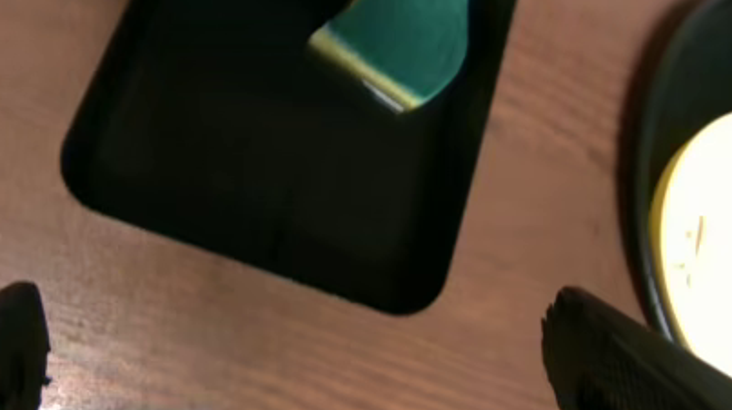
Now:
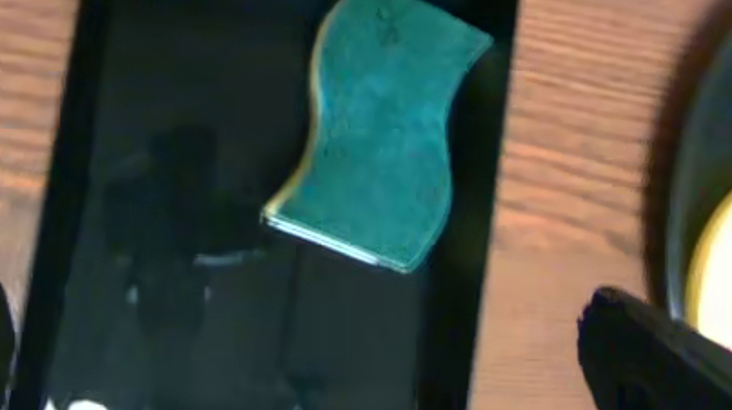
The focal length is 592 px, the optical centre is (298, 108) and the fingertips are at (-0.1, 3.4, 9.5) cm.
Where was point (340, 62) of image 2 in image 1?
out of view
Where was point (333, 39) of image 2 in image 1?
out of view
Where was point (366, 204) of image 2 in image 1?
[397, 41]
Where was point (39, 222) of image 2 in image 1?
[127, 4]
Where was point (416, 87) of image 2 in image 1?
out of view
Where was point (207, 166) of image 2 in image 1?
[269, 0]
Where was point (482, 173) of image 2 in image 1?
[490, 55]
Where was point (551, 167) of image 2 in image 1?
[544, 79]
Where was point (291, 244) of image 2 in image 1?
[325, 80]
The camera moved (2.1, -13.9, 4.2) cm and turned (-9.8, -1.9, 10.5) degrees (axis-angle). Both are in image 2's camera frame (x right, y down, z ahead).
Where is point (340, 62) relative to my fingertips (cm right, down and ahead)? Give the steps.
Match in image 1: out of view, so can't triangulate
Estimated depth ~ 25.9 cm
Right of the camera = (x - centre x) * depth / focal length = (340 - 298) * 25.9 / 592 = 1.8 cm
Down from the camera = (y - centre y) * depth / focal length = (62 - 108) * 25.9 / 592 = -2.0 cm
From the fingertips = (right, down, depth) - fingertips = (1.8, -2.0, 25.9) - (-0.1, 3.4, 9.5) = (1.9, -5.4, 16.4) cm
Between the fingers? no
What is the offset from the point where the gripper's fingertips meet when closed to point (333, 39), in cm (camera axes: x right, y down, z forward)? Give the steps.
Match in image 1: out of view, so can't triangulate
Estimated depth ~ 25.9 cm
Right of the camera = (x - centre x) * depth / focal length = (333 - 298) * 25.9 / 592 = 1.5 cm
Down from the camera = (y - centre y) * depth / focal length = (39 - 108) * 25.9 / 592 = -3.0 cm
From the fingertips = (right, down, depth) - fingertips = (1.5, -3.0, 25.9) - (-0.1, 3.4, 9.5) = (1.6, -6.4, 16.4) cm
Between the fingers? no
